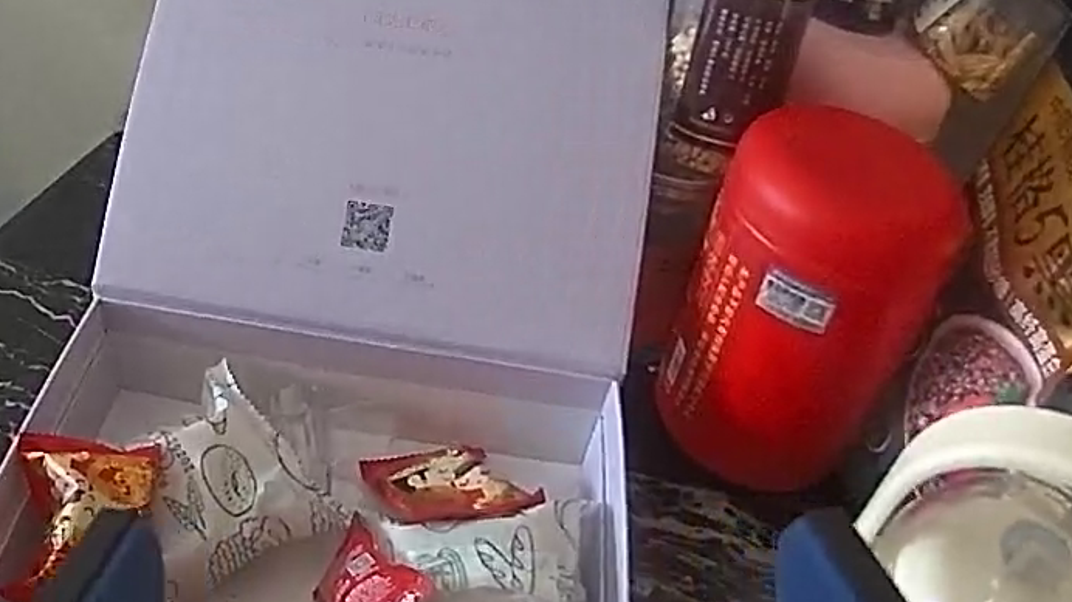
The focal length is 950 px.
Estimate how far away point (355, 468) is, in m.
0.395
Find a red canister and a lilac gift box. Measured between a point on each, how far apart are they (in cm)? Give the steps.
Red canister: at (834, 243), depth ≈ 33.2 cm
Lilac gift box: at (395, 96), depth ≈ 39.3 cm
Gap in the image plane ≈ 17.6 cm
Depth gap = 39.3 − 33.2 = 6.1 cm
Total distance = √(gap in the image plane² + depth gap²) = √(17.6² + 6.1²) = 18.6 cm
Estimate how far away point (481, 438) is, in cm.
40.8
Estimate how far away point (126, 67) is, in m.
0.714
